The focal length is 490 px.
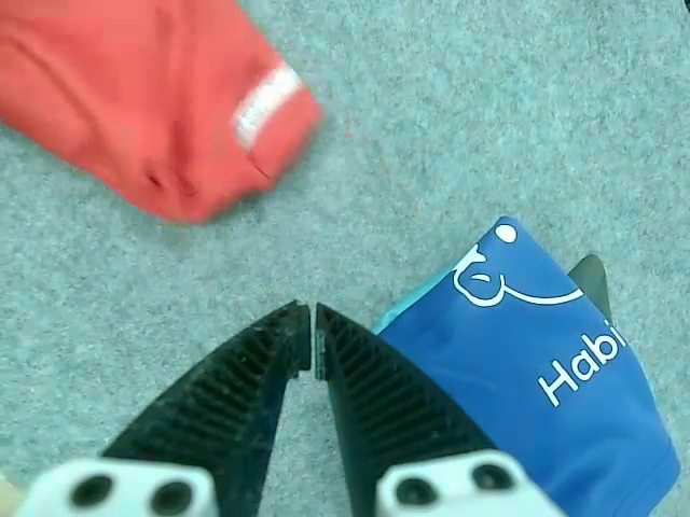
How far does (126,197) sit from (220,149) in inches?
2.08

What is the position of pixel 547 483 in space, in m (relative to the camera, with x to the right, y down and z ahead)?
(0.097, 0.107, 0.229)

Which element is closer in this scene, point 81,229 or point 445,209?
point 81,229

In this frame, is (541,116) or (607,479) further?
(541,116)

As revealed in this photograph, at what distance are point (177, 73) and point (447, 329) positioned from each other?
0.19 metres

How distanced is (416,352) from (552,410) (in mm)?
71

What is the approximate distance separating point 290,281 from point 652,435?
0.20 meters

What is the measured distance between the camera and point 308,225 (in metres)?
0.28

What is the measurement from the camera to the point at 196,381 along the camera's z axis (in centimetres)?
10.2

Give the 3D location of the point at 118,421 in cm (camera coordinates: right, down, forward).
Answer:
(-11.8, 9.0, 26.3)

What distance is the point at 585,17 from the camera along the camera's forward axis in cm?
31.2

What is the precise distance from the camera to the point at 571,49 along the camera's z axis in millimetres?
312

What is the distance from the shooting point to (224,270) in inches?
10.54

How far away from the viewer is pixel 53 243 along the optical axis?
0.795 ft

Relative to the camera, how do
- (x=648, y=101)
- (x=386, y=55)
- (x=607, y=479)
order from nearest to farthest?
(x=607, y=479)
(x=386, y=55)
(x=648, y=101)

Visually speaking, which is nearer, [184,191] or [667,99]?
[184,191]

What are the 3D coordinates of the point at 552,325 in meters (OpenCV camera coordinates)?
(0.107, 0.036, 0.248)

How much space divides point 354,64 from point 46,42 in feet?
0.50

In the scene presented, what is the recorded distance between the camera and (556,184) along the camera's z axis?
32.3cm

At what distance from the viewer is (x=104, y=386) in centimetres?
25.8

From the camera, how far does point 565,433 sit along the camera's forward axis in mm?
236

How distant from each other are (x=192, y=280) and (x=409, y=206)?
0.434 feet

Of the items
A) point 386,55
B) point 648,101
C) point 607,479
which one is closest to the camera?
point 607,479
